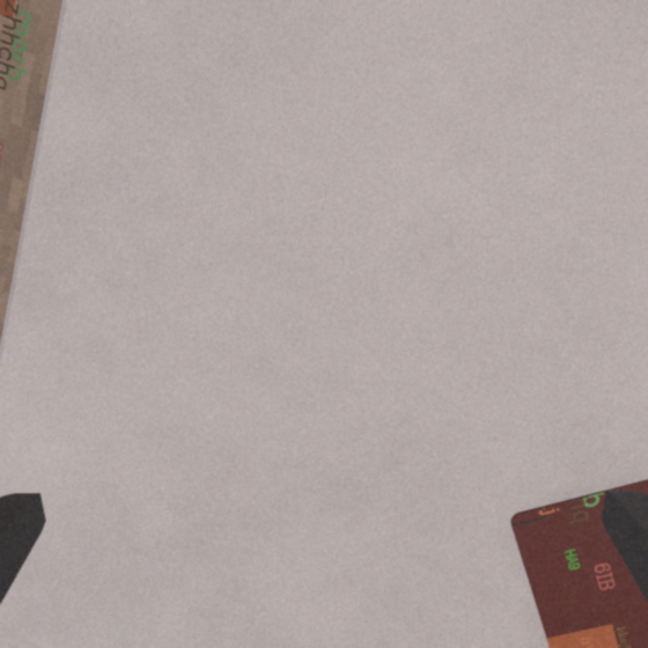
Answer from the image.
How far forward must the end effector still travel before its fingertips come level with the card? The card is 5.5 cm ahead.
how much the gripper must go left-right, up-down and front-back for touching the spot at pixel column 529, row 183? That's 4.8 cm right, 4.3 cm up and 6.1 cm forward.
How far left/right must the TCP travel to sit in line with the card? Something like 7.4 cm right.
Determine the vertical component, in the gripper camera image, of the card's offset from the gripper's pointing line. It's 6.7 cm down.
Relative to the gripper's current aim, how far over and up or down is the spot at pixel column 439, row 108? Approximately 2.6 cm right and 6.0 cm up.
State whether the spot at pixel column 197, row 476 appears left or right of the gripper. Should be left.
